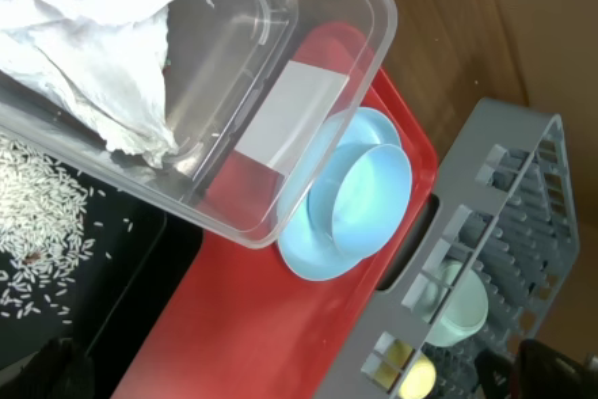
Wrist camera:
Prompt: Relative to where the hand is now, is the red tray at (227, 372) left or right? Tell me briefly.
Response: The red tray at (227, 372) lies to the gripper's left.

Prompt: Along the gripper's pointing direction, how far is the fingertip plane from the red tray at (227, 372) (cm)? Tell me briefly.
Response: The axial distance from the jaws to the red tray at (227, 372) is 25.5 cm.

